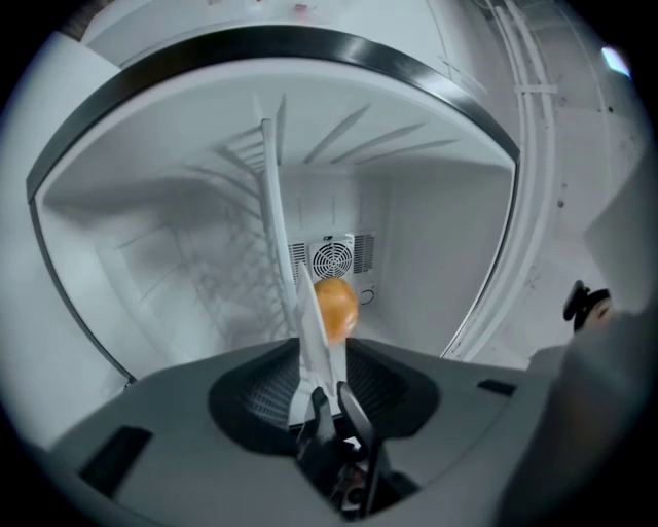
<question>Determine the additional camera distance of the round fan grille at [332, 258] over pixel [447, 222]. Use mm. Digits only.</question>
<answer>111</answer>
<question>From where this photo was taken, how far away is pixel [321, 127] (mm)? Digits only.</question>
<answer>83</answer>
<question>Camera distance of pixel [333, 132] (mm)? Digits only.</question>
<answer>92</answer>
